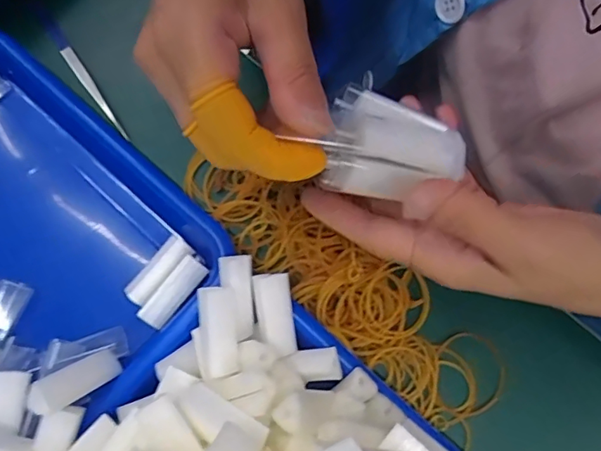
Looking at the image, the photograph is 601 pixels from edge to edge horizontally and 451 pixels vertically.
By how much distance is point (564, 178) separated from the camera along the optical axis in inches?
11.67

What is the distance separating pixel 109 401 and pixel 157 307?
0.184ft

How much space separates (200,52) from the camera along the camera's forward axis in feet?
0.590

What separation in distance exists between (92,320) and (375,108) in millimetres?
259

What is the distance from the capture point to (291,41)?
0.195m

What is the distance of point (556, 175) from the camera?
30.1 centimetres

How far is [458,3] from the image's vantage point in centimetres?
28.5

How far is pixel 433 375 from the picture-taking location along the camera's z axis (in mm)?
301

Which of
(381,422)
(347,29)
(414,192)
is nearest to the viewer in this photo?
(414,192)

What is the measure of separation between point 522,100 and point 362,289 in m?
0.146

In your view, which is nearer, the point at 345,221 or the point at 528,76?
the point at 345,221

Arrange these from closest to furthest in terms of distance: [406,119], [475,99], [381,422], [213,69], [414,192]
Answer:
[213,69] → [414,192] → [406,119] → [381,422] → [475,99]

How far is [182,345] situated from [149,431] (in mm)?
64

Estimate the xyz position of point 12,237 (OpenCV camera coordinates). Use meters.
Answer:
(-0.202, 0.008, 0.351)

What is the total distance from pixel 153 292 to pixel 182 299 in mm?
18

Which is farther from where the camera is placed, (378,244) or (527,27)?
(527,27)

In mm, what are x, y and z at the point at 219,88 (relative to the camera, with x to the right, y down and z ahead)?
(-30, -50, 181)

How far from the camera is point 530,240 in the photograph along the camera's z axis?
205 mm

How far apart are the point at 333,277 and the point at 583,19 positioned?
18.9 centimetres

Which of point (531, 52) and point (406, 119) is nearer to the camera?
point (406, 119)

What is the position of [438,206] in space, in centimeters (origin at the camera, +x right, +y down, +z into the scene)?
(5.7, -0.8, 20.8)

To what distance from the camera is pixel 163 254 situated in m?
0.301

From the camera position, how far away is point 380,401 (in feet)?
0.868
